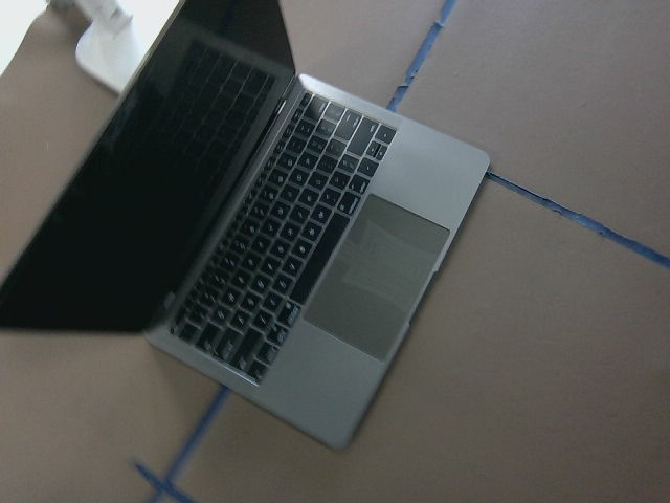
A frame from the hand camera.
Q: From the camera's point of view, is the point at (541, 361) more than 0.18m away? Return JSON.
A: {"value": true}
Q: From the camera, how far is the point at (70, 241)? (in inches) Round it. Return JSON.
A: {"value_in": 11}
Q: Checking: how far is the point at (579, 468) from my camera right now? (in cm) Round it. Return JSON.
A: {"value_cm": 41}
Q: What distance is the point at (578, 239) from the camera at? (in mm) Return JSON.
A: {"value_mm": 445}
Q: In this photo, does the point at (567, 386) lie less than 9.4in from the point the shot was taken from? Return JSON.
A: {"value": false}
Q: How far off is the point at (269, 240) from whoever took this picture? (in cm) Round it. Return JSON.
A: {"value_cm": 46}
